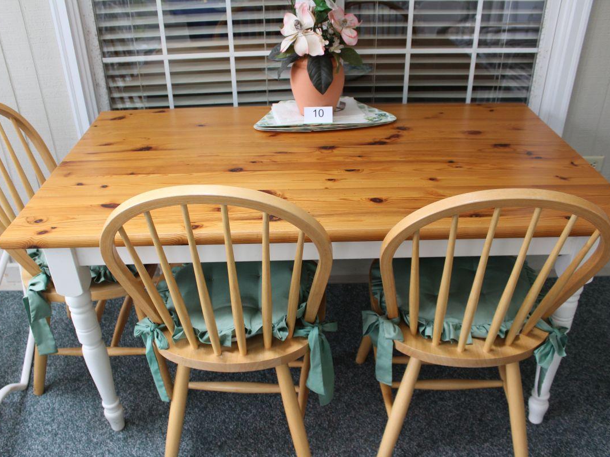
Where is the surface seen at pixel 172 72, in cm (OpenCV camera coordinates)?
(-47, -56, 183)

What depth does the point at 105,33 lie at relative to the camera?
1780 mm

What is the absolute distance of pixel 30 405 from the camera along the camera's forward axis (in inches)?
62.6

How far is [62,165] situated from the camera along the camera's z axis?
1.39 m

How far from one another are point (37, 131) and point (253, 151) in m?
0.93

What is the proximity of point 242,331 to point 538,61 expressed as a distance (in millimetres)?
1436

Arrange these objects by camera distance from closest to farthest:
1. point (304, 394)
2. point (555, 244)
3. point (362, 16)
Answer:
point (555, 244) < point (304, 394) < point (362, 16)

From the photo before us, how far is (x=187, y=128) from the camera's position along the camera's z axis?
161 cm

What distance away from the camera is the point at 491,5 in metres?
1.75

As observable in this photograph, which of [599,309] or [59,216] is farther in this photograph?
[599,309]

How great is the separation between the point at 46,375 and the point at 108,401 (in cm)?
39

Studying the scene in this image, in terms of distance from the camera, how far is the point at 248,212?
1.14 m

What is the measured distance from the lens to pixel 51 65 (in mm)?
1746

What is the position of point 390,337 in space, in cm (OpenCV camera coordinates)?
(19, 25, 118)

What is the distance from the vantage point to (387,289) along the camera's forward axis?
113 cm

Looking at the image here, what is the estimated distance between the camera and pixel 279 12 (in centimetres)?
175

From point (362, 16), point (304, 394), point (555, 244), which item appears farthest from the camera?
point (362, 16)

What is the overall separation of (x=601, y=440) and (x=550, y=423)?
132 mm

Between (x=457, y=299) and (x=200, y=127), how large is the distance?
0.92 metres

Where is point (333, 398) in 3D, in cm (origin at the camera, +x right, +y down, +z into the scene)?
(9, 53, 161)

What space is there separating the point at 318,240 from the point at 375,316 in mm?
354

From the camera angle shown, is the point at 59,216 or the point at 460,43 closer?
the point at 59,216

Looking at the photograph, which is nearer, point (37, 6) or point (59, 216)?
point (59, 216)
